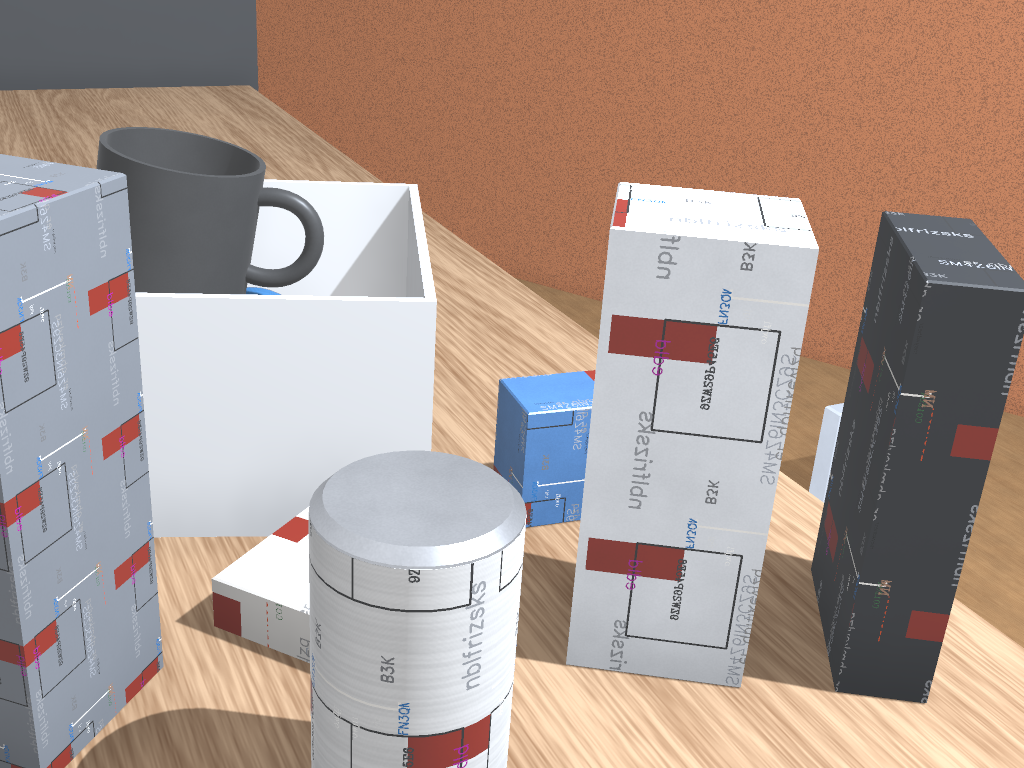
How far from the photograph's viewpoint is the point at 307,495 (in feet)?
1.781

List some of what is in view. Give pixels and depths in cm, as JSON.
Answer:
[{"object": "mug", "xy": [200, 212], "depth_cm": 57.3}]

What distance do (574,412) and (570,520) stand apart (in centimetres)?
6.0

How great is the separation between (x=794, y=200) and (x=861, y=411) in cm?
9.5

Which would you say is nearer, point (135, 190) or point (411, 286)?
point (135, 190)

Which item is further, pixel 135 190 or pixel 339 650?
pixel 135 190

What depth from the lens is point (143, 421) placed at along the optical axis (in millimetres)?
412

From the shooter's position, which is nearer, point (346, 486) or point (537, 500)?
point (346, 486)

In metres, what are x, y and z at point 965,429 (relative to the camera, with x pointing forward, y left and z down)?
(0.417, -0.163, 0.016)

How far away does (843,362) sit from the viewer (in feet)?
9.861

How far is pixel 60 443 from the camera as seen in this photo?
0.369 m

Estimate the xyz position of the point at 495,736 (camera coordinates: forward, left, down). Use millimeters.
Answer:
(367, 5, 112)

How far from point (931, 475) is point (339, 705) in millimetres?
229

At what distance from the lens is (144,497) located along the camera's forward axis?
42.2 centimetres

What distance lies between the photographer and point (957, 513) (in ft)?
1.413

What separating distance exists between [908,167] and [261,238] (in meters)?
2.382

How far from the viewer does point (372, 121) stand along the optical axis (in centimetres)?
360.9

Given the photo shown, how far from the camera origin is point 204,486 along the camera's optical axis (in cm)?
53.5
